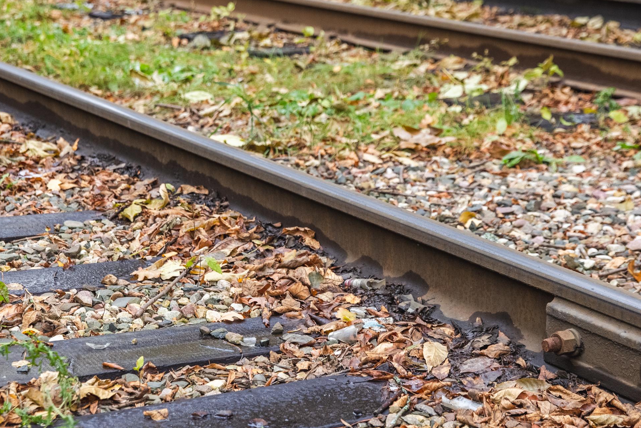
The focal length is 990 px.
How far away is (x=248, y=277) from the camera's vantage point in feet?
12.3

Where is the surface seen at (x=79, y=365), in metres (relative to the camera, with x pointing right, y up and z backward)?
(-0.73, -0.46, -3.02)

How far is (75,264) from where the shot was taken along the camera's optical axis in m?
3.87

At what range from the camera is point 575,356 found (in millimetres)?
3050

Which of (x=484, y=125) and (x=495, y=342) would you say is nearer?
(x=495, y=342)

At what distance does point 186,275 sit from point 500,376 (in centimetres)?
130

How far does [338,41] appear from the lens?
8.52m

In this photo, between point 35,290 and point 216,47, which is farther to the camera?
point 216,47

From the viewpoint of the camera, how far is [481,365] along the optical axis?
3.17 metres

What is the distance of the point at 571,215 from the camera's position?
15.3 ft

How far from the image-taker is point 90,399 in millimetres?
2831

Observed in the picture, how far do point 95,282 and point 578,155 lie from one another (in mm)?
3032

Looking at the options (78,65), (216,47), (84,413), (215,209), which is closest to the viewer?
(84,413)

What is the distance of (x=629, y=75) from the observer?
675cm

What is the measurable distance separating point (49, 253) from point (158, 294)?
635 millimetres

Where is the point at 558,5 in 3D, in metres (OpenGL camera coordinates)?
(2.20, 1.92, -9.23)

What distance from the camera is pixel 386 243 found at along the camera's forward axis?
3792 millimetres

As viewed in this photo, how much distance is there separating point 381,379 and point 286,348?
36 cm

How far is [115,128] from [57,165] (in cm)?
37

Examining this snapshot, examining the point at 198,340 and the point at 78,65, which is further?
the point at 78,65

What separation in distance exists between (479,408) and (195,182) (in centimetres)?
224

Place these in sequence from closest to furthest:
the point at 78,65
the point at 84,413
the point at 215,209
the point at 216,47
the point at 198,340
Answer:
the point at 84,413, the point at 198,340, the point at 215,209, the point at 78,65, the point at 216,47

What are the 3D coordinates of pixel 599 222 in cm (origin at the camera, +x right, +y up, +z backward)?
(129, -4, -458)
